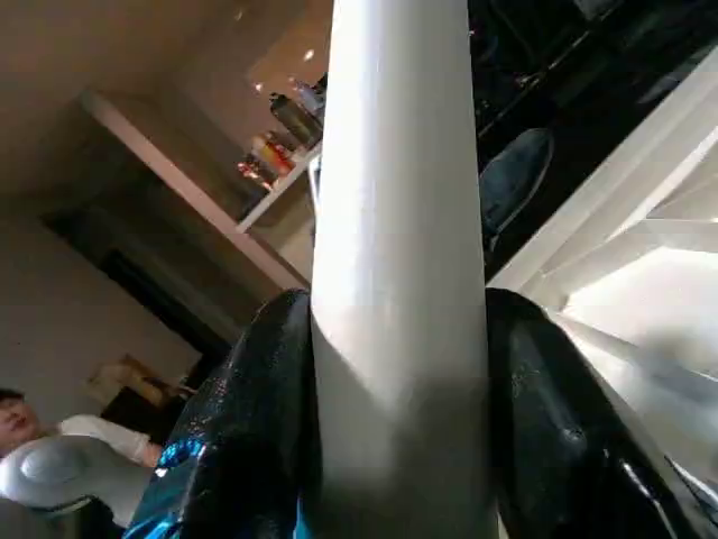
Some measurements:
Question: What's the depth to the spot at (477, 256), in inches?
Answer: 3.7 inches

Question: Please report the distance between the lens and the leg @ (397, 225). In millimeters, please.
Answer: 89 millimeters

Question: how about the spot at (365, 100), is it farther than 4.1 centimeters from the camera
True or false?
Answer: true

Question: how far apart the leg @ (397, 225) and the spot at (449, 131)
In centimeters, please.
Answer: 2.6 centimeters

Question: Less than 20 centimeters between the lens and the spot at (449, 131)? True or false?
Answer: true

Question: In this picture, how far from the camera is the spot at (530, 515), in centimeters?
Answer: 7.2 centimeters

